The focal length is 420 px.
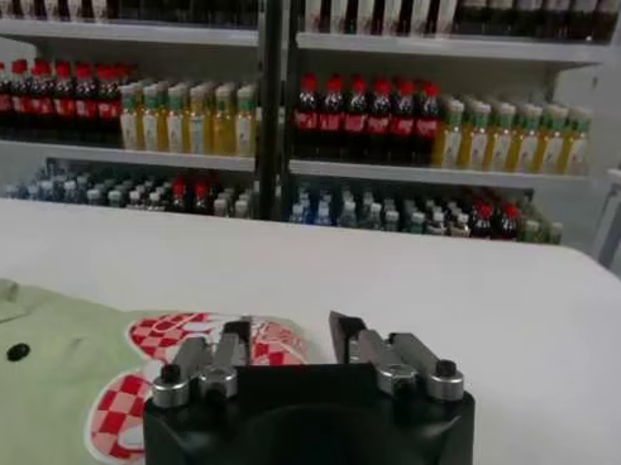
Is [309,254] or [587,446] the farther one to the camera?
[309,254]

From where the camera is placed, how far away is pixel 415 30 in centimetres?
120.0

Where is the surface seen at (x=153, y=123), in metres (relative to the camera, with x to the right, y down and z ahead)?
(-0.488, -0.340, 1.275)

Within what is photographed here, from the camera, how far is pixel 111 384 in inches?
11.26

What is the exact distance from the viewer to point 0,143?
128.6 cm

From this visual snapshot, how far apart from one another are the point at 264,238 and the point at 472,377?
0.301 m

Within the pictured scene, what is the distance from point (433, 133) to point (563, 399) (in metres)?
1.046

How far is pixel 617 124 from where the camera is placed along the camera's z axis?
1181 mm

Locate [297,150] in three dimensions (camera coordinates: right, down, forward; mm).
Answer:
(-41, -249, 1286)

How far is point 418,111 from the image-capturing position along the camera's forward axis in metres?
1.253

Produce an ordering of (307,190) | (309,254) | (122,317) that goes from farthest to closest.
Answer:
(307,190) > (309,254) > (122,317)

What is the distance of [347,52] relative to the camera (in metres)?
1.410

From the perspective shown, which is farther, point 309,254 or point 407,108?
point 407,108

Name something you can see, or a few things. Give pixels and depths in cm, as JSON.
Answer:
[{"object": "shirt", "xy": [14, 378], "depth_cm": 28.7}]

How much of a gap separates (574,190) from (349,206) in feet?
2.167

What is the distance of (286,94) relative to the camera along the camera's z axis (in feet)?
4.025

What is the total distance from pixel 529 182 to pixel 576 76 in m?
0.475

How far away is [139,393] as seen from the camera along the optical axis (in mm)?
279
